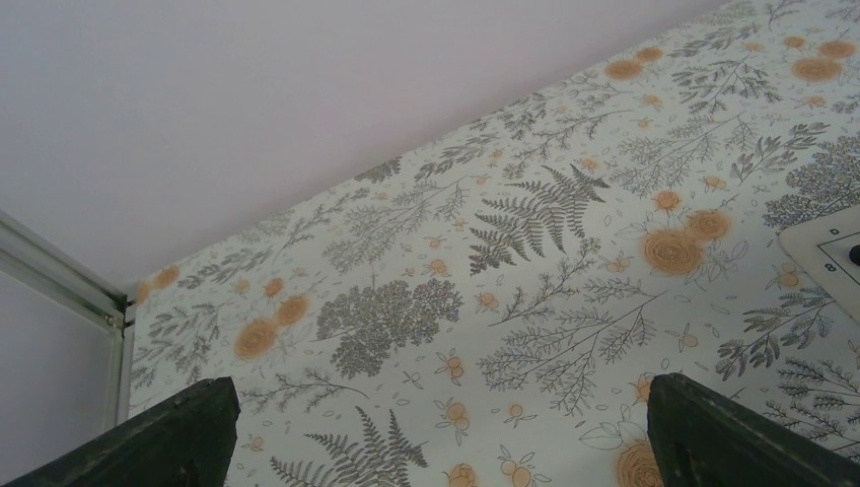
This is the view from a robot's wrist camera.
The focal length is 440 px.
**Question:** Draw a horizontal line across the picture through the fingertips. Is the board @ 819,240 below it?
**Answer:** no

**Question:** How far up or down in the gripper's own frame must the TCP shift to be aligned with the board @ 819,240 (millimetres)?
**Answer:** 65mm down

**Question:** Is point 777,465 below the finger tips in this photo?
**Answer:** yes

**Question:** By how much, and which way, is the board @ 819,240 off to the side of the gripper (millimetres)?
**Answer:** 287mm to the right

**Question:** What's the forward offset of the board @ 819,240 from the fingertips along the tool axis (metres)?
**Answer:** 0.228m

